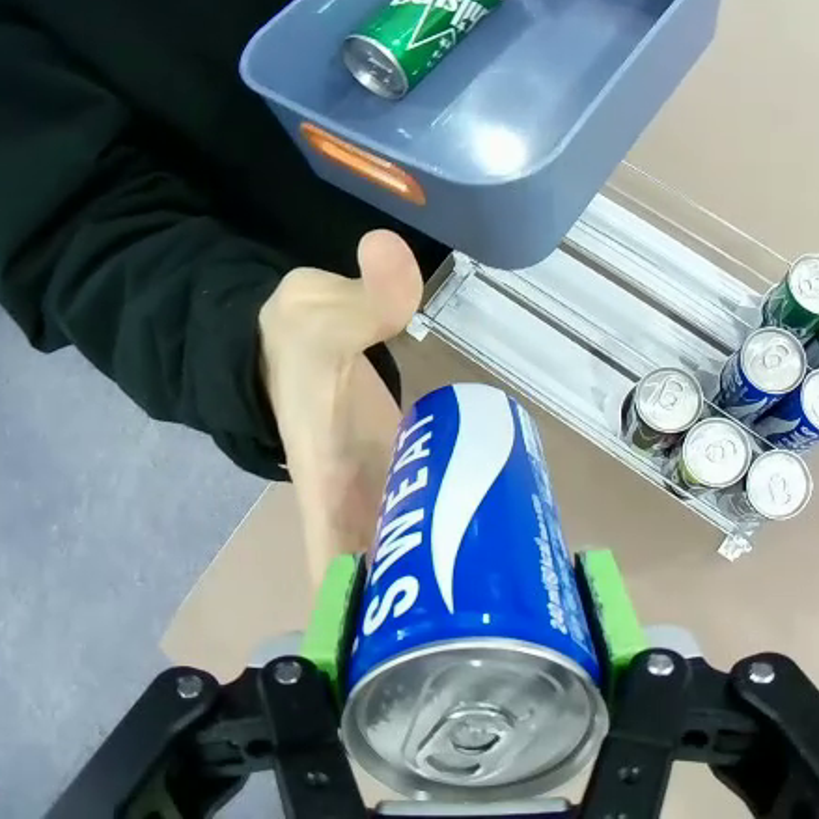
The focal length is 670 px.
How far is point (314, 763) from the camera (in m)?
0.08
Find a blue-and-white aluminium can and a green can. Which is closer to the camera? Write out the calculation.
Blue-and-white aluminium can: at (474, 670), depth ≈ 10.5 cm
Green can: at (441, 6), depth ≈ 38.0 cm
Comparison: 10.5 < 38.0
Answer: blue-and-white aluminium can
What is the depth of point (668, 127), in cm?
68.5
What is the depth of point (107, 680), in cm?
146.2
